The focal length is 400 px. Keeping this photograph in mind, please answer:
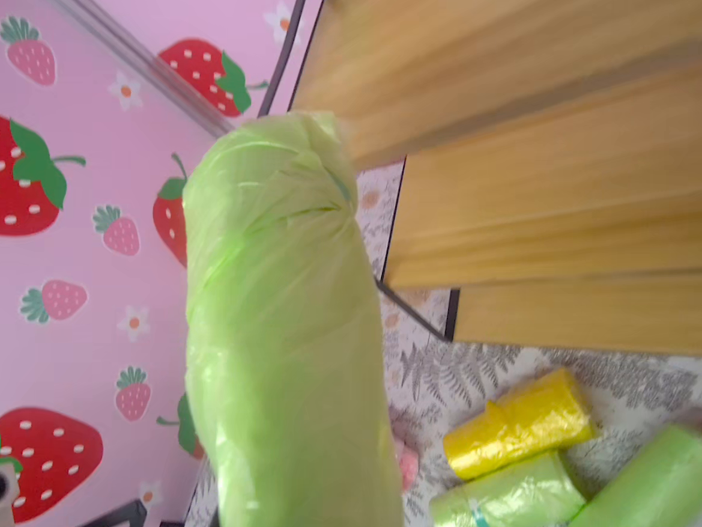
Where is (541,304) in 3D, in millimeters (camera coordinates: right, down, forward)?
(216, 47, 502)

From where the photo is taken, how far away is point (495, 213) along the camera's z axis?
38.9cm

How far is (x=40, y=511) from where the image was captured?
1.848 feet

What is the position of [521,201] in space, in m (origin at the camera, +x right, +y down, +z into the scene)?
(0.144, -0.049, 0.380)

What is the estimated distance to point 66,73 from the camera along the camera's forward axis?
2.055 feet

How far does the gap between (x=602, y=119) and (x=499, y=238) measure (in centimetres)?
11.6

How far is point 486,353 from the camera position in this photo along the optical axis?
0.522 metres

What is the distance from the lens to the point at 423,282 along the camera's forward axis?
402mm

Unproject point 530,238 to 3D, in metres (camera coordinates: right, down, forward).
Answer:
(0.145, -0.017, 0.361)

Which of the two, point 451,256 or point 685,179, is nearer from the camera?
point 685,179

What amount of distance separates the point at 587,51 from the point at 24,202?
2.343ft

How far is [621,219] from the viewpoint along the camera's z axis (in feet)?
1.076

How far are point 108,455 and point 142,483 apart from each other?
0.091 m

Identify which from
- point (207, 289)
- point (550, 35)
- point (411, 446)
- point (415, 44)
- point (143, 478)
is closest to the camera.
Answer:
point (207, 289)

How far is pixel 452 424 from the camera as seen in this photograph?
50.5 centimetres

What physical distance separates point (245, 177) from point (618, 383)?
0.470m

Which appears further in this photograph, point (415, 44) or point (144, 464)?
point (144, 464)

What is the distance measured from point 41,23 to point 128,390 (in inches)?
22.92

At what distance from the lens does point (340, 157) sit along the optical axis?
10.2 centimetres

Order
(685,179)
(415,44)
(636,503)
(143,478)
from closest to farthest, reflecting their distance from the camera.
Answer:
(415,44)
(685,179)
(636,503)
(143,478)

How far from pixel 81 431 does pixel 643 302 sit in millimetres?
800

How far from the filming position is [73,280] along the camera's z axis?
618 mm

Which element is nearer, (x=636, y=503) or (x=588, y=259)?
(x=588, y=259)
